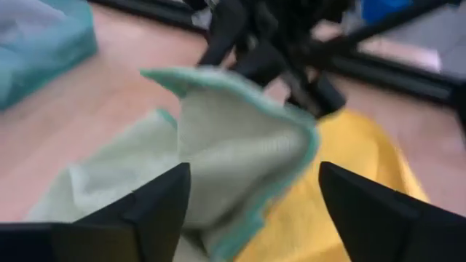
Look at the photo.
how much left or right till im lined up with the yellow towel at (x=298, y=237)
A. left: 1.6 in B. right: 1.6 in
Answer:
B
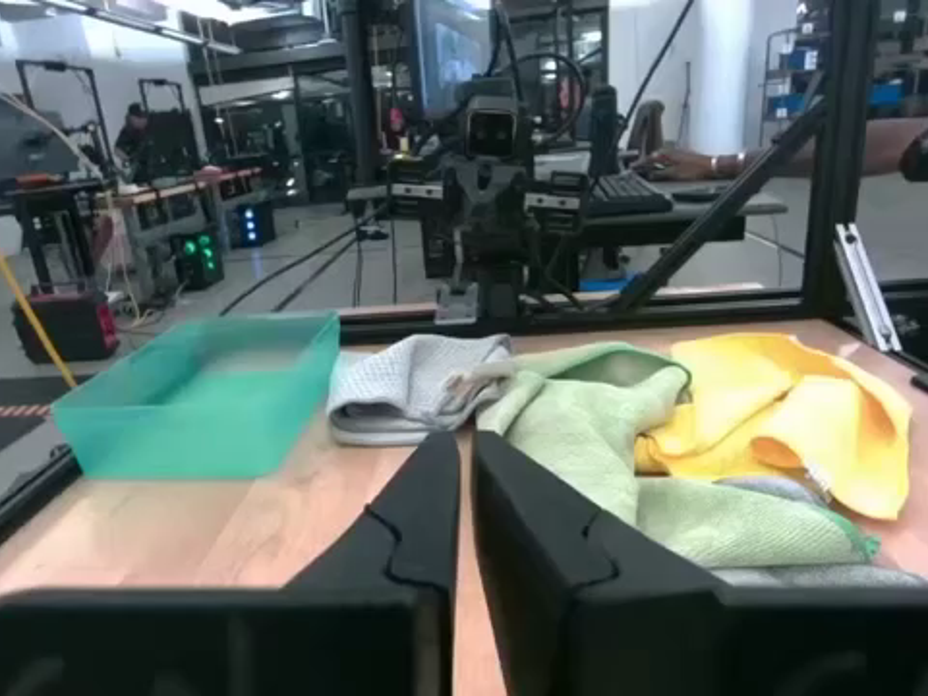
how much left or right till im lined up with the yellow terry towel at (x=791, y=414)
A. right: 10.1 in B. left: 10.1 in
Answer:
A
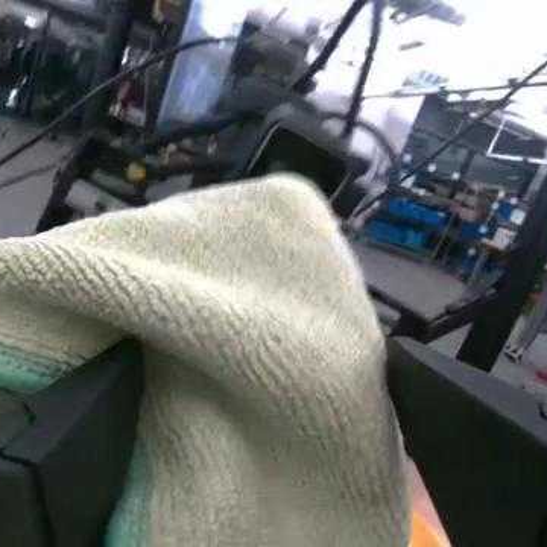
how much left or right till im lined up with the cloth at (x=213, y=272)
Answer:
left: 0.5 in
